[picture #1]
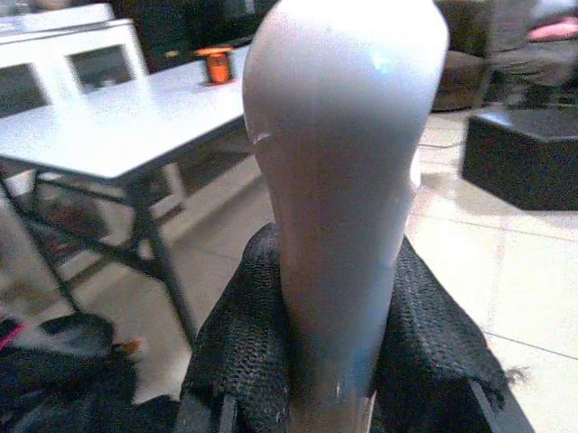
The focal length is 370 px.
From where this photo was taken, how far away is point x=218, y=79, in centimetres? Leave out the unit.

88.2

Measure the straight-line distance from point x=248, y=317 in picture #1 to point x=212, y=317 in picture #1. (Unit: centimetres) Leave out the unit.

0.8

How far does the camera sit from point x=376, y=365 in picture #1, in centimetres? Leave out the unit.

7.0

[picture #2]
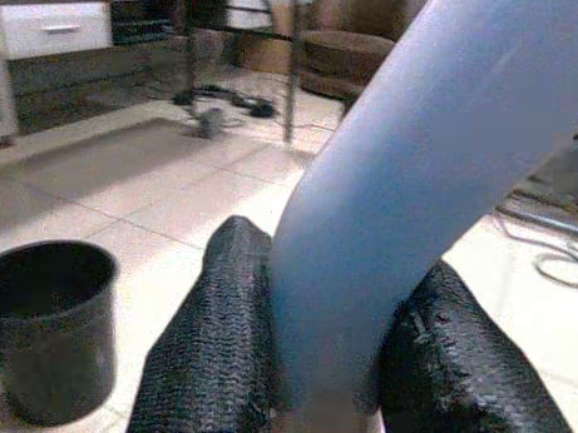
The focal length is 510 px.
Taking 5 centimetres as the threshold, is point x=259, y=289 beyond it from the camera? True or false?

True.

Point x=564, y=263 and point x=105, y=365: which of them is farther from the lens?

point x=564, y=263

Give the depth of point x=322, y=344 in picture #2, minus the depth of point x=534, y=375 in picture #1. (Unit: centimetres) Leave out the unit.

-76.6

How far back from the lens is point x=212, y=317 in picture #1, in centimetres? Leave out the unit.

6.6

